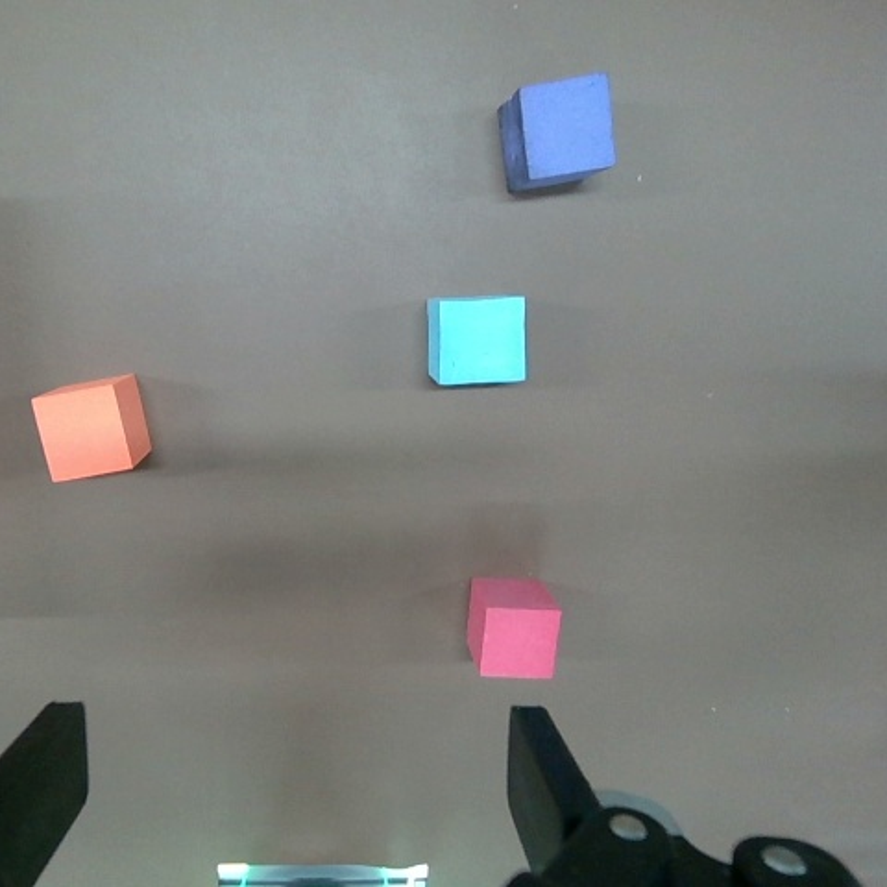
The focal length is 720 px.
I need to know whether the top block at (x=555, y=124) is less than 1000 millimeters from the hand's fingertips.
yes
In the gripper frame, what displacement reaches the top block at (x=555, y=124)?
right by 147 millimeters; up by 249 millimeters; forward by 326 millimeters
